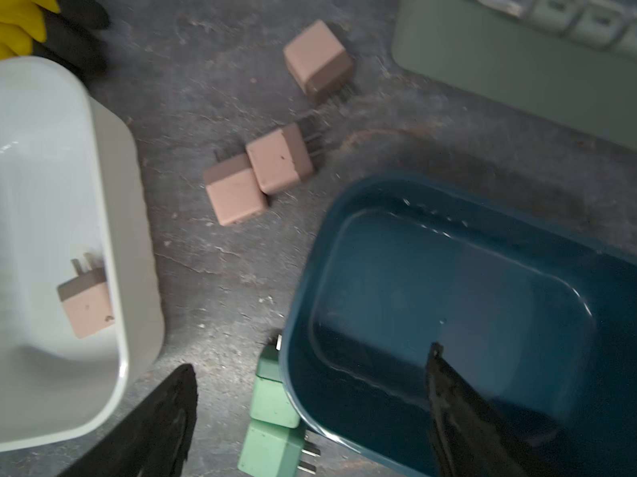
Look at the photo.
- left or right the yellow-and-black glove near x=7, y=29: Left.
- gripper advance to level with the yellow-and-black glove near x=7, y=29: 22.5 centimeters.
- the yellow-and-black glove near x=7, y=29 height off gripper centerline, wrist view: Up 13.5 centimeters.
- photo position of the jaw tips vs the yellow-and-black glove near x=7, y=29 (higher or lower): Lower.
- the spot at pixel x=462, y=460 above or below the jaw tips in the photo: Below.
